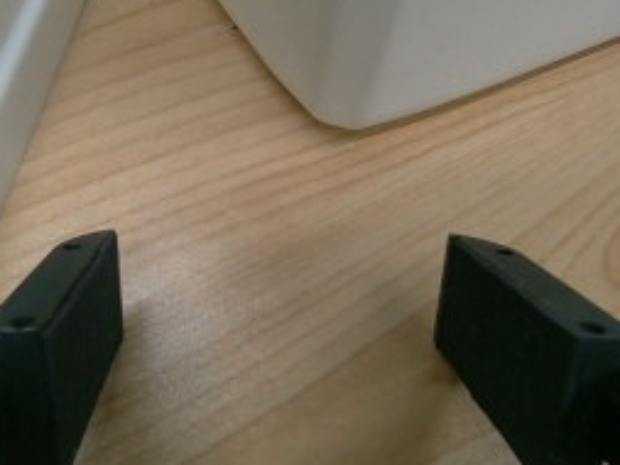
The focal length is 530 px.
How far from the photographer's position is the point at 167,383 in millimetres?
101

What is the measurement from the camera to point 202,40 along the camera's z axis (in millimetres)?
148

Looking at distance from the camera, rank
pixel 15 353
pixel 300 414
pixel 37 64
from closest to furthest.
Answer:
pixel 15 353 < pixel 300 414 < pixel 37 64

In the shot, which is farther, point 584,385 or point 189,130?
point 189,130

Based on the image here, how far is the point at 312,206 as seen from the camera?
125 millimetres

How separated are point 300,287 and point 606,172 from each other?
0.084m

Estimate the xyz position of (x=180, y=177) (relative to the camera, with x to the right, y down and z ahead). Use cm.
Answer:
(-3.1, -1.3, 12.4)

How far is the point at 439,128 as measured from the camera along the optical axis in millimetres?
143

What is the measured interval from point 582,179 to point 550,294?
0.078 m

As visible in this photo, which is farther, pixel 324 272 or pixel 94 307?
pixel 324 272

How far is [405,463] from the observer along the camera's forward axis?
101mm

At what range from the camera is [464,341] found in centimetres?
9.0

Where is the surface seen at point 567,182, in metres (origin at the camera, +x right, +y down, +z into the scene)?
(0.061, -0.012, 0.139)

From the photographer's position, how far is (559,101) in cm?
15.3

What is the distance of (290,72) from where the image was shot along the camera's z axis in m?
0.127

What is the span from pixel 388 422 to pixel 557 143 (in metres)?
0.086

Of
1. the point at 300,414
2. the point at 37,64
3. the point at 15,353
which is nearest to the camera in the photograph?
the point at 15,353

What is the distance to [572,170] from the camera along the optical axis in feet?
0.465

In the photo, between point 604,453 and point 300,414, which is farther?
point 300,414

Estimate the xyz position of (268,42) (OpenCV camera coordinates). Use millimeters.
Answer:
(-10, -46, 129)

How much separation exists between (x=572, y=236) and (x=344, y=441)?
72mm

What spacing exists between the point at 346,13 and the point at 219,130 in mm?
46

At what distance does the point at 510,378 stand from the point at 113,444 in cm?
6.8
